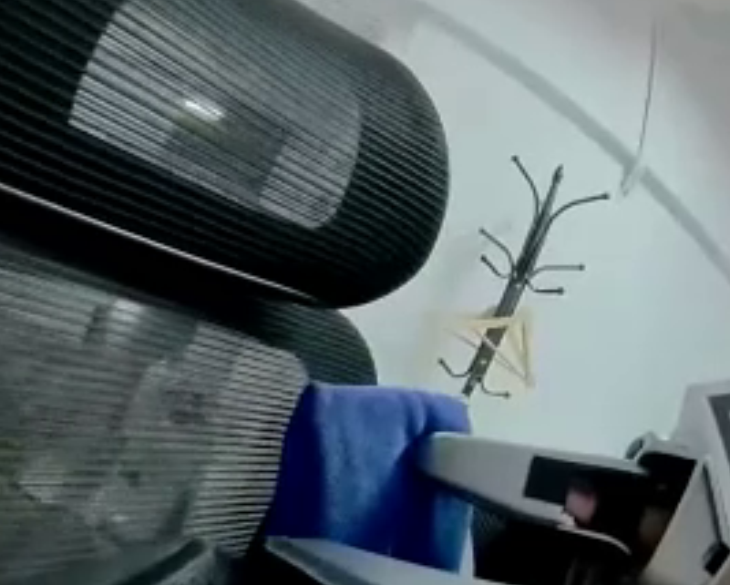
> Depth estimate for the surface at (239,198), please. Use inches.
6.2 inches
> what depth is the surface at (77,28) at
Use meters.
0.102 meters
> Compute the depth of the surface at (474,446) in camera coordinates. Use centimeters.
19.6 centimeters
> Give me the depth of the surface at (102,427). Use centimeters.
13.8 centimeters
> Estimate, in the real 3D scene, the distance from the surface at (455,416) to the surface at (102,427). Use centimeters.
18.0 centimeters
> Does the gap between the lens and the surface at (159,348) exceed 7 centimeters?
yes
